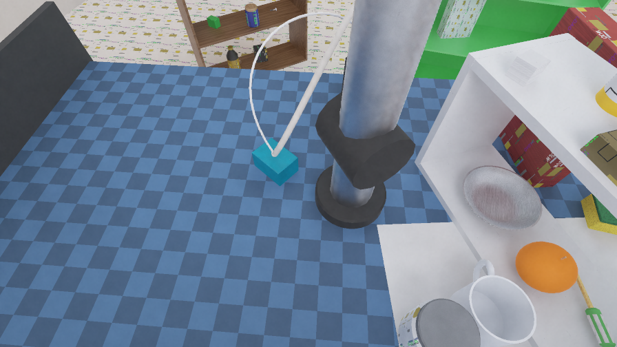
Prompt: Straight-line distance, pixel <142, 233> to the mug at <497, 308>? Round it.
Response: I get 65 cm.

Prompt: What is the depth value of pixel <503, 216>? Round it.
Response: Around 59 cm.

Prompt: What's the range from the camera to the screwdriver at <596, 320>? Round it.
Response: Depth: 47 cm.

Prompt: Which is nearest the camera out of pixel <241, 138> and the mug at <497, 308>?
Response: The mug at <497, 308> is nearer the lens.

